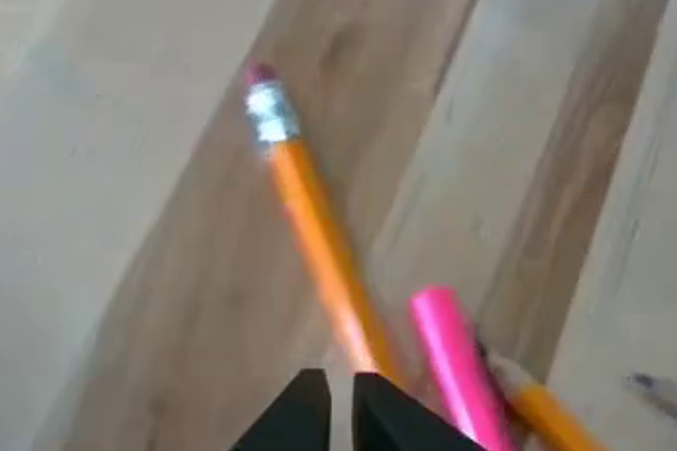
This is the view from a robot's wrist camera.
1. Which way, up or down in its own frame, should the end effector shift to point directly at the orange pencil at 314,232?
up
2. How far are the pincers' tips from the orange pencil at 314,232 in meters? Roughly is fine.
0.04
